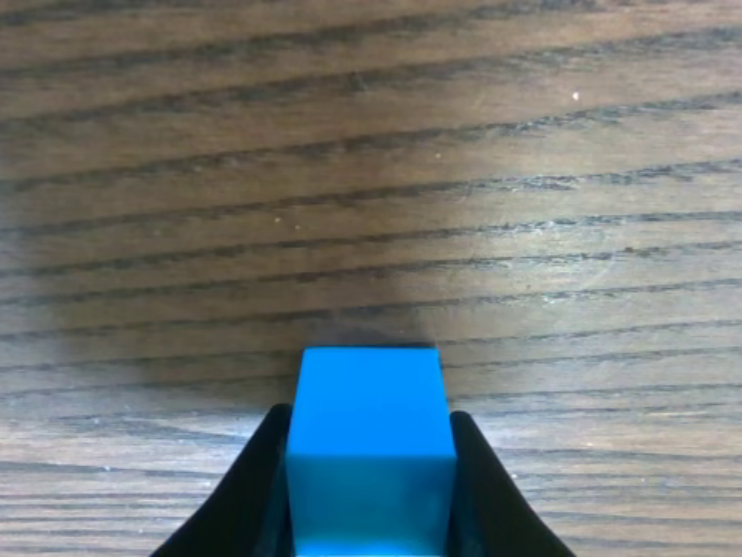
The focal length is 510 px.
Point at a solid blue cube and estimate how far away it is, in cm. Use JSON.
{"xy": [371, 449], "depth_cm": 7.4}
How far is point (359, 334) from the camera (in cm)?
9.8
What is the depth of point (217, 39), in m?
0.073
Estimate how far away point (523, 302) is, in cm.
9.5
